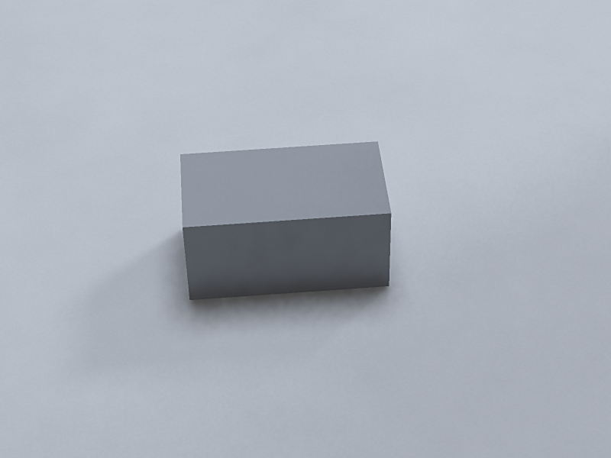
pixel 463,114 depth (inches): 19.7
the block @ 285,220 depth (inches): 16.5
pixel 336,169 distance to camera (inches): 17.1
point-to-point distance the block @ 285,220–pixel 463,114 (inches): 4.2
